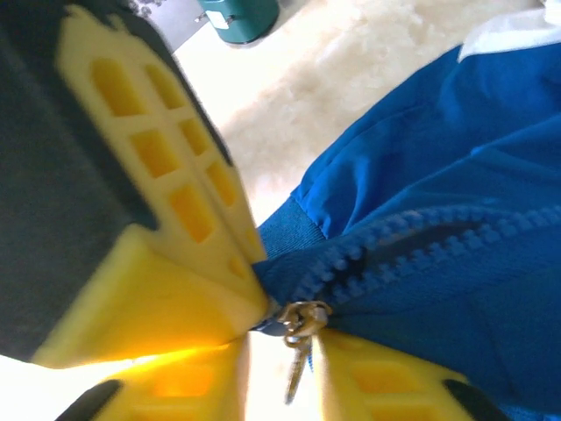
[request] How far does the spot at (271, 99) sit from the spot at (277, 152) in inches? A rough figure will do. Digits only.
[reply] 3
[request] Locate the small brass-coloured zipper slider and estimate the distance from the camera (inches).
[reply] (302, 314), 3 inches
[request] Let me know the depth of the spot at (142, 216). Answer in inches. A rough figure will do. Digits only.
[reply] 2
